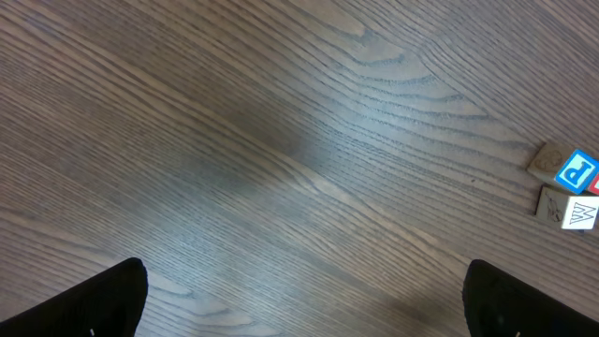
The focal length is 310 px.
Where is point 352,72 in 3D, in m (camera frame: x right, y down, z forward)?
(0.042, -0.079, 0.249)

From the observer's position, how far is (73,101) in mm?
242

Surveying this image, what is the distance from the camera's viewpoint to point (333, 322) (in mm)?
310

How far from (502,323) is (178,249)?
26.4 centimetres

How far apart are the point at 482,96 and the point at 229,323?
318mm

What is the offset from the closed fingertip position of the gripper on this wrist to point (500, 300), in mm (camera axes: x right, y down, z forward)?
(50, -1, -21)

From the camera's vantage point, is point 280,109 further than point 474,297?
Yes

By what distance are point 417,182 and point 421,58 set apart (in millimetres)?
107

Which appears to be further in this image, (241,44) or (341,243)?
(341,243)

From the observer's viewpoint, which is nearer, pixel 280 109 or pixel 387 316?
pixel 280 109

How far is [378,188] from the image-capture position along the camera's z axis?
276 mm

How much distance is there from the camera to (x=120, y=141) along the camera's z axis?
0.828 ft

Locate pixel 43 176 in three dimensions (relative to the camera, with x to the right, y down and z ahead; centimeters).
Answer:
(-21.9, 0.6, 25.6)

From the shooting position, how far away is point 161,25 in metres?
0.23

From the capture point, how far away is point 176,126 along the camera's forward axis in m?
0.25

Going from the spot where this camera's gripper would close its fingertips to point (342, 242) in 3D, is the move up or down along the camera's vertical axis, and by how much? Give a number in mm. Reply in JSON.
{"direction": "down", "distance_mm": 36}

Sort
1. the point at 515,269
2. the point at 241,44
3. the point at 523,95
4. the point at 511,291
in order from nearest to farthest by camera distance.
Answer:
1. the point at 511,291
2. the point at 241,44
3. the point at 523,95
4. the point at 515,269

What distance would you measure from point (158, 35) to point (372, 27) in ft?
0.55

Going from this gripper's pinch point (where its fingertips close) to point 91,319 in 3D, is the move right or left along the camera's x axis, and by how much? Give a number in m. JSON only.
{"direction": "left", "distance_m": 0.047}

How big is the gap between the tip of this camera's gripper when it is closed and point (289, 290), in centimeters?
22.0

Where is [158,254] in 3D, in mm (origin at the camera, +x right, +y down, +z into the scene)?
(-132, 79, 280)

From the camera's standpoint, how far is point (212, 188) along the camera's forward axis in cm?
26.7

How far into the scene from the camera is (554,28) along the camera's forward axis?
0.820ft

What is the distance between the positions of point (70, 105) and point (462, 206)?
13.88 inches

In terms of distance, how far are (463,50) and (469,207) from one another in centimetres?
14.2

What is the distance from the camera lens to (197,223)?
0.27 meters

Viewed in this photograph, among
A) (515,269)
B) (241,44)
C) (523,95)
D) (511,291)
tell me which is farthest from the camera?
(515,269)
